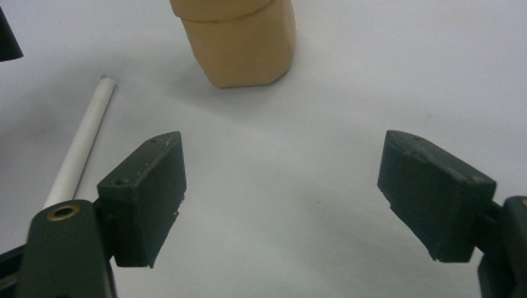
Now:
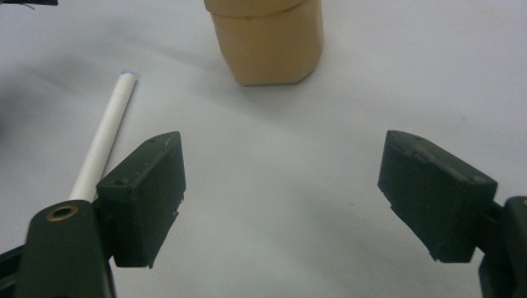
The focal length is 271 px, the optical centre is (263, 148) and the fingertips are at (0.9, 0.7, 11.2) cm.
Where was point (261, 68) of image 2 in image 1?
[233, 71]
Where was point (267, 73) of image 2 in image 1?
[240, 75]
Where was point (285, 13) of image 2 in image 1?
[250, 16]
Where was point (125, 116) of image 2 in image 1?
[103, 121]
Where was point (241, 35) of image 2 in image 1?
[210, 39]
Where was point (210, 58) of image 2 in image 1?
[183, 62]
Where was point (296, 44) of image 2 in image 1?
[265, 46]
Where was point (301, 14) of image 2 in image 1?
[266, 17]
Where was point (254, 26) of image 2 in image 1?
[221, 30]
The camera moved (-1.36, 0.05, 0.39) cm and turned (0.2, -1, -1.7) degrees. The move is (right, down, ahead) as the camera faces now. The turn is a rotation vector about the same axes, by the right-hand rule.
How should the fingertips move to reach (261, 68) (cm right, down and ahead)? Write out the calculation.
Match in image 1: (233, 71)
Lens distortion: small
Without the rotation = (233, 71) rotated by (-0.2, 1, 1.7) degrees = (240, 71)
Shift in x = 240 − 261 = -21 px
Pixels from centre = 240 − 263 = -23 px
Depth = (focal length × move right − pixels from centre × move ahead) ÷ shift = (271 × (-1.36) − (-23) × 0.39) ÷ (-21) = (-368.56 − (-8.97)) ÷ (-21) = -359.59 ÷ (-21) = 17.1 cm
Right of the camera = (x − centre x) × depth ÷ focal length = (261 − 263) × 17.1 ÷ 271 = -0.1 cm
Down from the camera = (y − centre y) × depth ÷ focal length = (68 − 148) × 17.1 ÷ 271 = -5.0 cm
Offset = (right, down, depth) − fingertips = (-0.1, -5.0, 17.1) − (0.9, 0.7, 11.2) = (-1.0, -5.7, 5.9) cm
Would the fingertips close on that exact spot? no
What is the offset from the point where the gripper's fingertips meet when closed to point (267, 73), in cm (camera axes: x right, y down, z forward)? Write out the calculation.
Match in image 1: (240, 75)
Lens distortion: small
Without the rotation = (240, 75) rotated by (-0.2, 1, 1.7) degrees = (247, 76)
Shift in x = 247 − 267 = -20 px
Pixels from centre = 247 − 263 = -16 px
Depth = (focal length × move right − pixels from centre × move ahead) ÷ shift = (271 × (-1.36) − (-16) × 0.39) ÷ (-20) = (-368.56 − (-6.24)) ÷ (-20) = -362.32 ÷ (-20) = 18.1 cm
Right of the camera = (x − centre x) × depth ÷ focal length = (267 − 263) × 18.1 ÷ 271 = 0.3 cm
Down from the camera = (y − centre y) × depth ÷ focal length = (73 − 148) × 18.1 ÷ 271 = -5.0 cm
Offset = (right, down, depth) − fingertips = (0.3, -5.0, 18.1) − (0.9, 0.7, 11.2) = (-0.6, -5.7, 6.9) cm
Would the fingertips close on that exact spot? no
